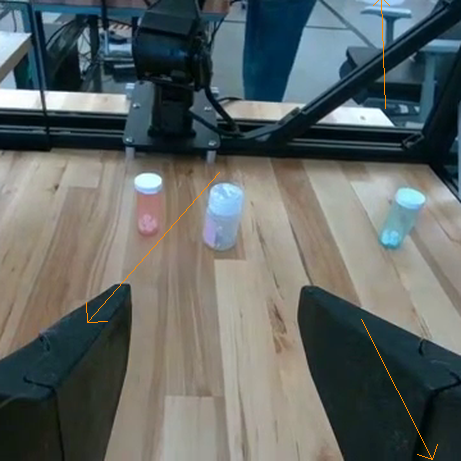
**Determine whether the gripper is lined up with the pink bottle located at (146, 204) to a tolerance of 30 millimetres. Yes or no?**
no

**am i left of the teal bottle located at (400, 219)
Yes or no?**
yes

